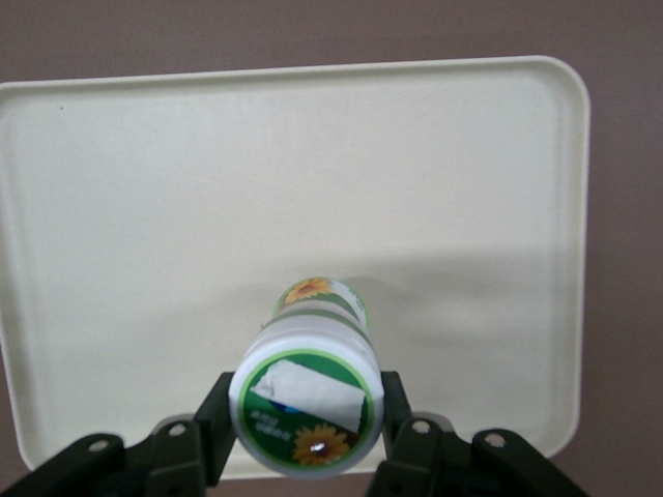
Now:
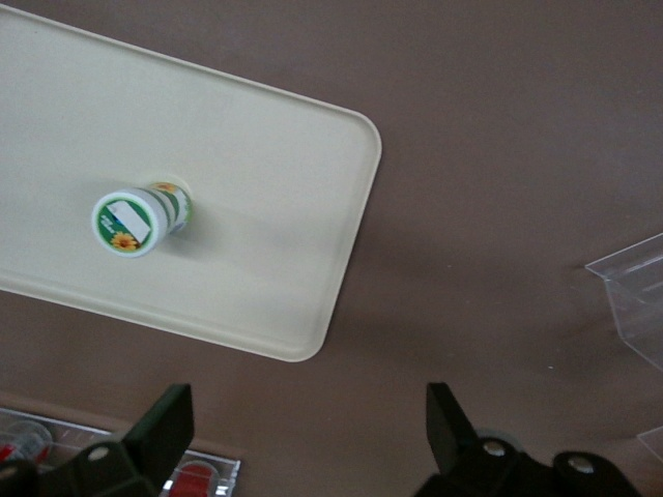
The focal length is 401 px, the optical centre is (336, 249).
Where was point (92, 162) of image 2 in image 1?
[174, 258]
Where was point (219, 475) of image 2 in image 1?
out of view
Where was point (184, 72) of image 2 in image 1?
[271, 89]
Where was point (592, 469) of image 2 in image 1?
on the gripper
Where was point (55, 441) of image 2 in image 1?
out of view
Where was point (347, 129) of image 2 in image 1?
[521, 89]
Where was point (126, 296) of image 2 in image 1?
hidden
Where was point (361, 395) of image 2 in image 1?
[649, 477]
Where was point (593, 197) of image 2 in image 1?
out of view
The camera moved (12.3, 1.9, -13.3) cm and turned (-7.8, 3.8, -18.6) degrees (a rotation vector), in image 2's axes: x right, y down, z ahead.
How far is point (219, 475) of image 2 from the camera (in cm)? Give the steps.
Same point in image 1: out of view, so can't triangulate
Depth by eye ≈ 46.4 cm
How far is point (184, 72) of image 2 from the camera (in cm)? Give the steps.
Same point in image 1: (271, 89)
Lens distortion: small
Corrected for the turn = (271, 89) rotated by (7.8, -3.8, 18.6) degrees = (307, 2)
Disparity in x = 307 − 184 = 123 px
Pixels from centre = 307 − 336 = -29 px
Depth = (focal length × move right − pixels from centre × move ahead) ÷ disparity = (401 × 12.3 − (-29) × (-13.3)) ÷ 123 = (4932.3 − 385.7) ÷ 123 = 4546.6 ÷ 123 = 37.0 cm
